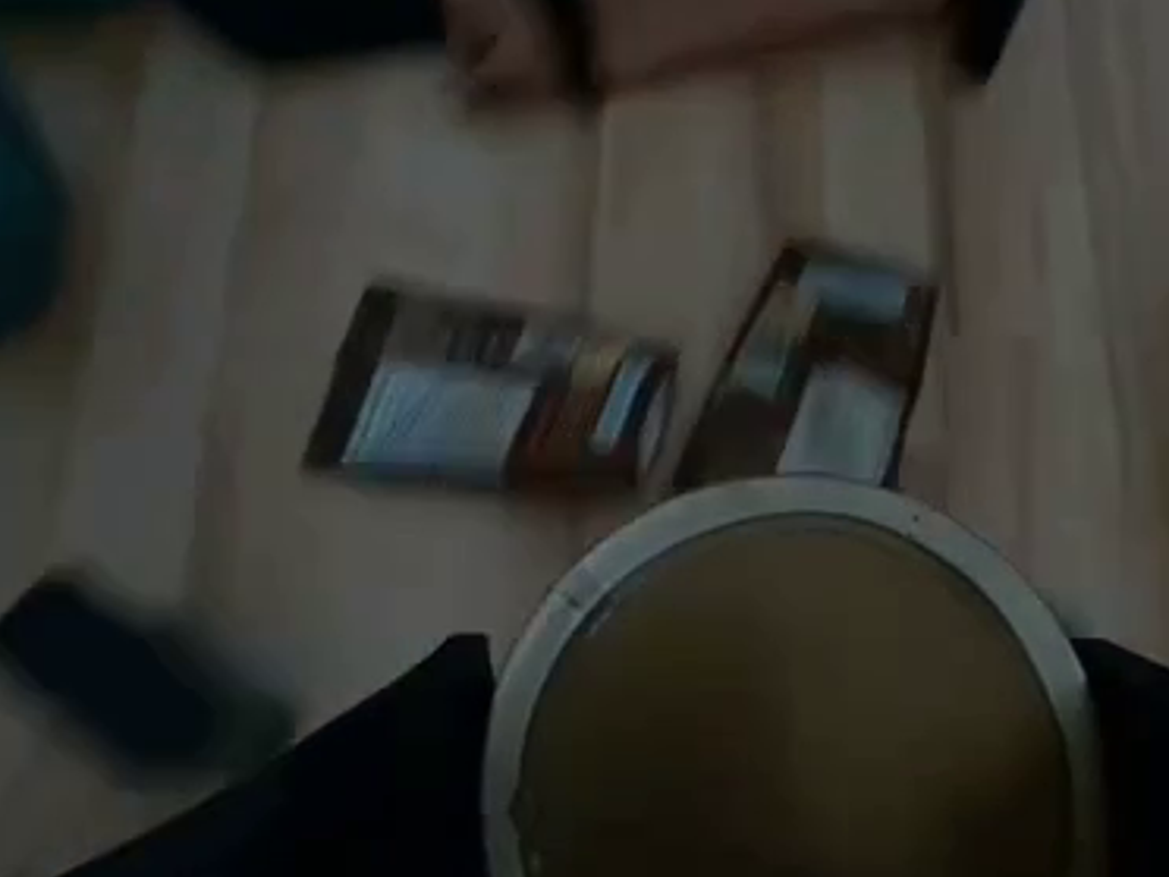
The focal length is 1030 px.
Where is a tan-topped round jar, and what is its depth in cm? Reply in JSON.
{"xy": [787, 768], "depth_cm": 9.2}
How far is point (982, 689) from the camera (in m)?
0.09
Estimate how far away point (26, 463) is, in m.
0.36
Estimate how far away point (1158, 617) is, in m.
0.38
